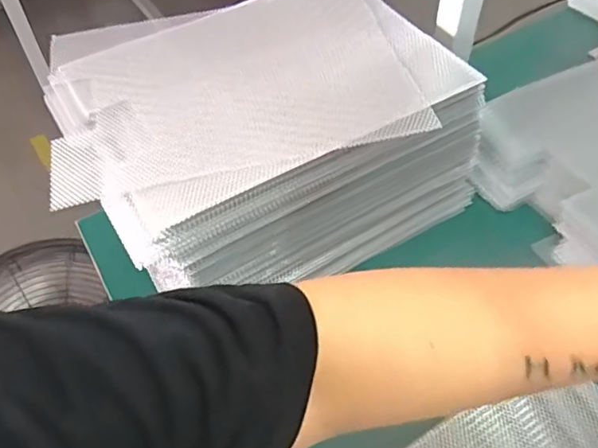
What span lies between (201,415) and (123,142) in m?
0.314

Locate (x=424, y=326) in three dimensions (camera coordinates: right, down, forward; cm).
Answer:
(6.6, 5.4, 30.2)

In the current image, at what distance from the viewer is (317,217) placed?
1.746 ft

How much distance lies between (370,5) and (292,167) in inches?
8.81

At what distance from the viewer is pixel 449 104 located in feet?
1.728

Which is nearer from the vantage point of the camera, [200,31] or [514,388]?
[514,388]

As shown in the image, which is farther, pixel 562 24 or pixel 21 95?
pixel 21 95

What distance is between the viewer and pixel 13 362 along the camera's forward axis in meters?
0.220

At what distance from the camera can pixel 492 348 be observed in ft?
0.985

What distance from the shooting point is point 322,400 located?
0.989 feet

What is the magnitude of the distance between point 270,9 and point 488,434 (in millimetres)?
463

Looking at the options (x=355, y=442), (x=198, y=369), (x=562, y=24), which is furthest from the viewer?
(x=562, y=24)

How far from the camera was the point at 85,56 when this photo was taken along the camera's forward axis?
56.4 centimetres

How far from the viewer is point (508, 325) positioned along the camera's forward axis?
0.299 meters

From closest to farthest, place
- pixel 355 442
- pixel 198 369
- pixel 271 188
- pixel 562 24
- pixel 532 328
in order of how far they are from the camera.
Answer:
pixel 198 369 < pixel 532 328 < pixel 271 188 < pixel 355 442 < pixel 562 24

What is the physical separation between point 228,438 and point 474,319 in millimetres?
138

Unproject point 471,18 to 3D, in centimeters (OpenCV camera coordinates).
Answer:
(17.6, -21.0, 59.8)

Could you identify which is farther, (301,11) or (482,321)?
(301,11)

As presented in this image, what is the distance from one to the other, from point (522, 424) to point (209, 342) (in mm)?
352

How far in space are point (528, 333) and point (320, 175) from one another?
9.23 inches

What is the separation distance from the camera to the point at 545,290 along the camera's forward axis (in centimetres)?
30.4

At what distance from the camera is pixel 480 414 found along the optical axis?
0.499 meters

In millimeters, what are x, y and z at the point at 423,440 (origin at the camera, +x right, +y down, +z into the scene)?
(106, 186, 493)
